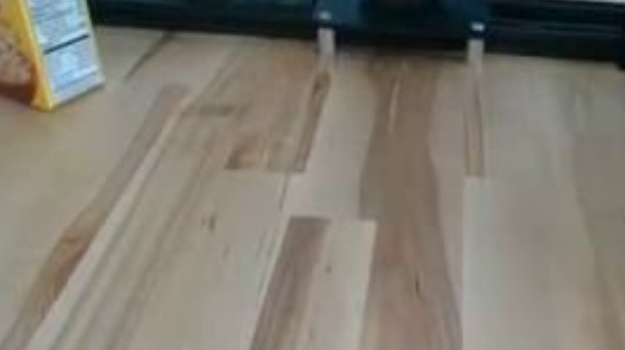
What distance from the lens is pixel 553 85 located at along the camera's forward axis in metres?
0.525

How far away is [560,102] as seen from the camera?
504 mm

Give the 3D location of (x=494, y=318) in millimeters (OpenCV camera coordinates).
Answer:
(81, 63, 328)

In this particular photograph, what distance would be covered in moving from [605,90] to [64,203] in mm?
349

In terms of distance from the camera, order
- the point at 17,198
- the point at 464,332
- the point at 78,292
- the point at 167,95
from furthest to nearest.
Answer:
the point at 167,95
the point at 17,198
the point at 78,292
the point at 464,332

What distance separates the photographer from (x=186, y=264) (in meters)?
0.371

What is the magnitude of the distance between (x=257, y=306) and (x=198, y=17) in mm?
308

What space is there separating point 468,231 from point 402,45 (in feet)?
0.725

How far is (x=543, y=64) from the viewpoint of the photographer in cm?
55.4

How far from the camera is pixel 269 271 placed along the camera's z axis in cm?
36.3

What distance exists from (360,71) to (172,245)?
216mm

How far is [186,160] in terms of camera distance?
45.0 cm

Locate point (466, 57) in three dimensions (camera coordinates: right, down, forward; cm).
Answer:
(11.4, -8.6, 56.2)

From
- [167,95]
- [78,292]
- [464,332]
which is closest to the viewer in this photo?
[464,332]

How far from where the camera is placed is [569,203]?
401 mm

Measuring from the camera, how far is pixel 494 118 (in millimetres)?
486

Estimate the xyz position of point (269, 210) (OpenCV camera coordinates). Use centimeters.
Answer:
(-2.1, 1.9, 40.7)

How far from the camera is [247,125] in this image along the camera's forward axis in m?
0.482

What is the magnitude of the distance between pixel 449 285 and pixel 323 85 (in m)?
0.217

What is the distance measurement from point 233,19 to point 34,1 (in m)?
0.155

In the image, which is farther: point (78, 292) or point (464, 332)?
point (78, 292)

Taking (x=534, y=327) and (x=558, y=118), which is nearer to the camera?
(x=534, y=327)

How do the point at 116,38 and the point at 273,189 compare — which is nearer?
the point at 273,189
